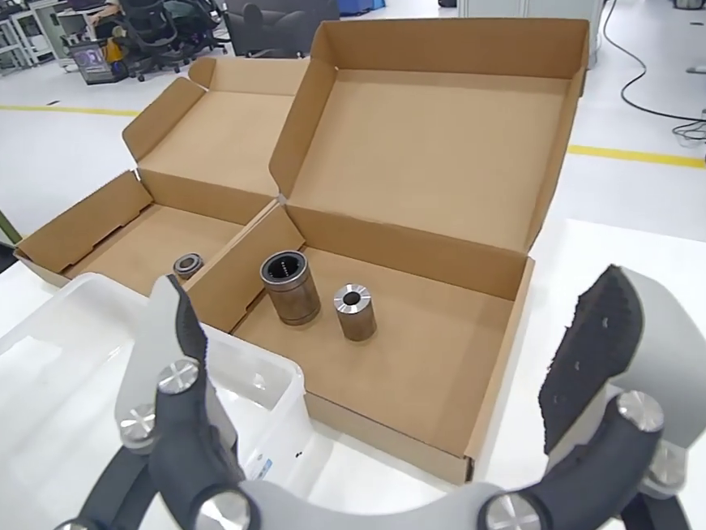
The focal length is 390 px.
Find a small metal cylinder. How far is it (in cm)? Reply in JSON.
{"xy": [288, 282], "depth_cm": 39.9}
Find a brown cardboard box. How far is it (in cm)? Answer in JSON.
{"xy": [425, 205], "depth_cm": 44.0}
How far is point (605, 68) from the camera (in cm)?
280.4
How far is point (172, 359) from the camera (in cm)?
8.8
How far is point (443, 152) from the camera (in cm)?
44.9
